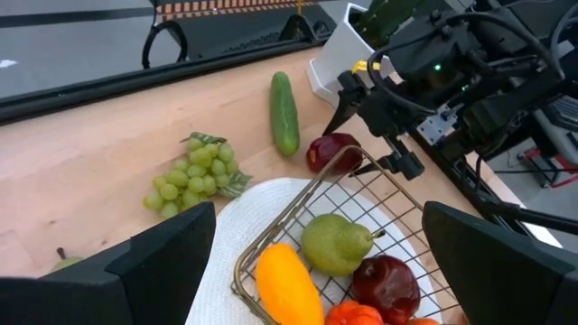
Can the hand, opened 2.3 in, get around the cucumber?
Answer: Yep.
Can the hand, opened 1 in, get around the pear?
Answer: Nope.
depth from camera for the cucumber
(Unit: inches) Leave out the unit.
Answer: 18.1
